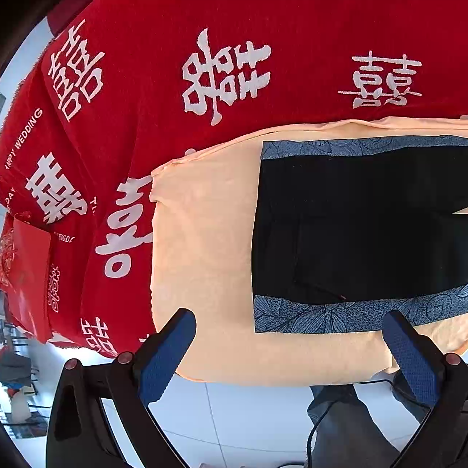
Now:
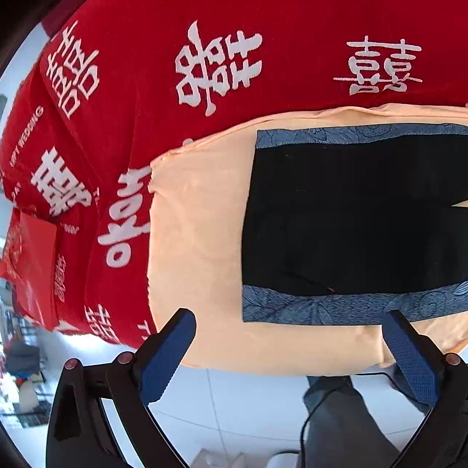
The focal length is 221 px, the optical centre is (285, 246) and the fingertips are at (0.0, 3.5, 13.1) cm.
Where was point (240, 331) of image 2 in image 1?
[250, 341]
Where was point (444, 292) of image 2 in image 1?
[450, 294]
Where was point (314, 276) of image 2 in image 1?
[323, 284]
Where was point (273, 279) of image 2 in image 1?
[283, 288]
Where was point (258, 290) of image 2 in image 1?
[271, 300]
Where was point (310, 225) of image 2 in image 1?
[319, 234]
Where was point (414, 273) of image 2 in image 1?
[421, 278]
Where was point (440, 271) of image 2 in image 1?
[444, 275]
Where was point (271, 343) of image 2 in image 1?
[282, 353]
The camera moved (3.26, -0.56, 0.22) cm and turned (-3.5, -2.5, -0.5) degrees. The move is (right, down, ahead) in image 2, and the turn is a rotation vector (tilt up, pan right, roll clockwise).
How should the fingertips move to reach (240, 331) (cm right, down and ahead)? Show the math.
Same point in image 1: (250, 341)
Lens distortion: small
Without the rotation = (250, 341) rotated by (3.5, 2.5, 0.5) degrees = (260, 325)
Parallax in x = 260 - 240 = 20 px
Pixels from centre = 260 - 285 = -25 px
Depth = (focal length · move right - pixels from centre · move ahead) / parallax = (221 · 3.26 - (-25) · 0.22) / 20 = (720.46 - (-5.5)) / 20 = 725.96 / 20 = 36.3 cm
Right of the camera ≈ -7.9 cm
Down from the camera ≈ 14.8 cm
Offset = (right, down, depth) - fingertips = (-7.9, 14.8, 36.3) - (0.0, 3.5, 13.1) = (-7.9, 11.3, 23.2) cm
Between the fingers? no
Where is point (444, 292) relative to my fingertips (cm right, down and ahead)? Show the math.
Same point in image 1: (450, 294)
Lens distortion: too large to triangulate
Estimated depth ≈ 24.1 cm
Right of the camera ≈ 21.8 cm
Down from the camera ≈ 6.2 cm
Offset = (right, down, depth) - fingertips = (21.8, 6.2, 24.1) - (0.0, 3.5, 13.1) = (21.8, 2.7, 11.0) cm
Between the fingers? no
